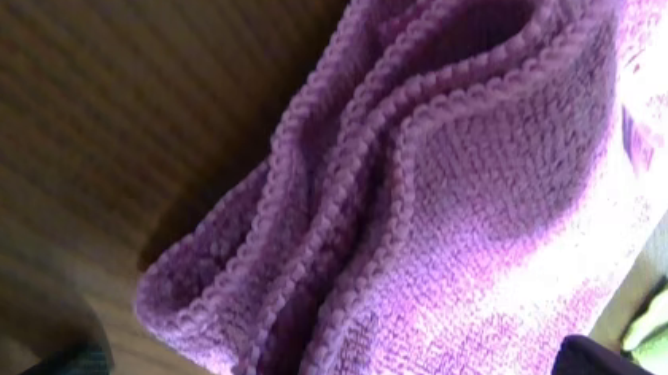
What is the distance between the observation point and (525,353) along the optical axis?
15.0 cm

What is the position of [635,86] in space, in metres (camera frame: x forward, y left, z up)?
(0.117, -0.067, 0.023)

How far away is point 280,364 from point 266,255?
1.6 centimetres

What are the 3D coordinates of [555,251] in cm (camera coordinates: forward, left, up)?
(12.6, -5.3, -1.6)

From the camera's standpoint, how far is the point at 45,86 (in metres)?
0.070

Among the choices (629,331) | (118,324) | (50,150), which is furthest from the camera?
(629,331)

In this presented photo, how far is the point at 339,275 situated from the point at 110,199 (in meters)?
0.040

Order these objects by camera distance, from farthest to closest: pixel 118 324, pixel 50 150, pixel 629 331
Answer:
pixel 629 331 → pixel 118 324 → pixel 50 150

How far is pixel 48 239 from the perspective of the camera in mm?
80

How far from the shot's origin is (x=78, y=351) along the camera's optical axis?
0.088 metres

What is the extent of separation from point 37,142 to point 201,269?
0.108 feet

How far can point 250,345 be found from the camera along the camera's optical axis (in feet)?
0.245

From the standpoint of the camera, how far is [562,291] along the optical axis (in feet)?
0.482

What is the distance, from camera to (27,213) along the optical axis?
0.248ft

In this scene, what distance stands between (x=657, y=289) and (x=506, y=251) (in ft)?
1.901

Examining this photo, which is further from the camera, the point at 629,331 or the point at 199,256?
the point at 629,331

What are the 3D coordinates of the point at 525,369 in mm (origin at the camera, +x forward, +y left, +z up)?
(151, -55, -53)

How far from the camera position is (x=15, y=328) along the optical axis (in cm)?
8.2

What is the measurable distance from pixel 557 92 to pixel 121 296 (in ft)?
0.275

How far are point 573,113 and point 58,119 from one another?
0.082 m

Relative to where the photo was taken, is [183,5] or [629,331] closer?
[183,5]

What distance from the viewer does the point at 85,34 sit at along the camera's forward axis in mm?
70

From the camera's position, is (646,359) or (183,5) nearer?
(183,5)
